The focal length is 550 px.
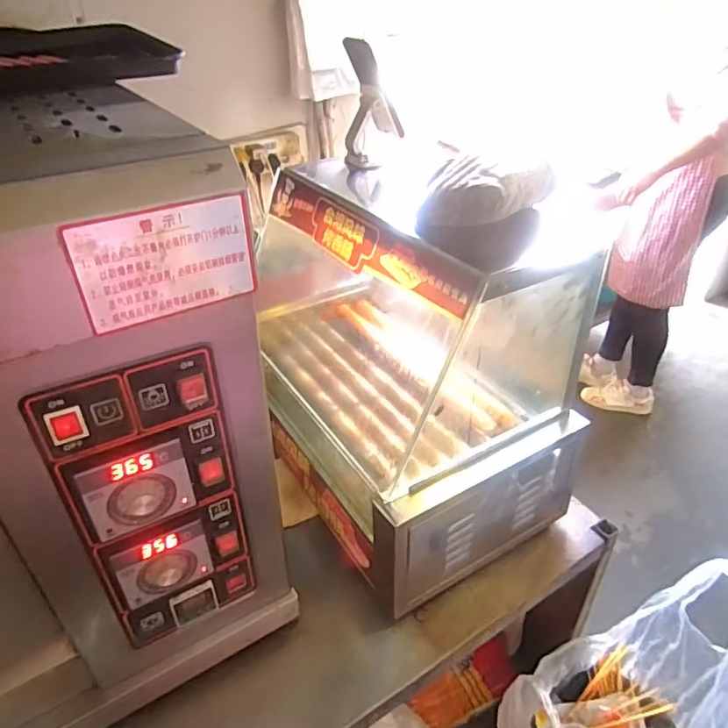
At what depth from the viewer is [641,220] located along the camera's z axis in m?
1.778

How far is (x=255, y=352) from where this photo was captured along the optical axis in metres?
0.505

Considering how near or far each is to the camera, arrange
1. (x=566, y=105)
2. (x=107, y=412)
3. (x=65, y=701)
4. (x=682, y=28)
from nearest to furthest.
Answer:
(x=107, y=412)
(x=65, y=701)
(x=682, y=28)
(x=566, y=105)

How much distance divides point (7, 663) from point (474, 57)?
2029mm

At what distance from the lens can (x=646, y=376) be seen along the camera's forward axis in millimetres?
1996

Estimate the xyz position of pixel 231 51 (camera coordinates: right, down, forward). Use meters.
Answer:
(-0.287, -0.679, 1.202)

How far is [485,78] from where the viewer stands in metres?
1.912

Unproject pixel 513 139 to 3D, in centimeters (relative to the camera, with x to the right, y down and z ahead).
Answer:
(53.8, -80.6, 199.2)

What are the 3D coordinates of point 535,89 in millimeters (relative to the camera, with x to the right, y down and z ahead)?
(571, -916, 1845)

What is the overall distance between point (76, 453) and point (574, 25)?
1845 millimetres

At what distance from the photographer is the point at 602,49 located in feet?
5.373

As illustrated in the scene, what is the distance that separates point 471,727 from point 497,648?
0.163 meters

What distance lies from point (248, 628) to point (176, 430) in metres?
0.345

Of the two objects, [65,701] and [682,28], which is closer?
[65,701]

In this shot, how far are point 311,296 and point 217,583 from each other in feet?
2.074

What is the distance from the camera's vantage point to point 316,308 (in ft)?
3.602

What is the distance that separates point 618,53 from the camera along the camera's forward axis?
1612 mm

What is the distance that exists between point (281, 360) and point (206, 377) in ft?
1.555

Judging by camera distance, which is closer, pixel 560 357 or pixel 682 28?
pixel 560 357

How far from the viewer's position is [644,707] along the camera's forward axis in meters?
0.996

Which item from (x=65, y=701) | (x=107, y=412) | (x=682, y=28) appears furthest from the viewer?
(x=682, y=28)

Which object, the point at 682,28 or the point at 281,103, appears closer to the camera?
the point at 281,103

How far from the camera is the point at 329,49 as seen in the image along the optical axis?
1191 millimetres
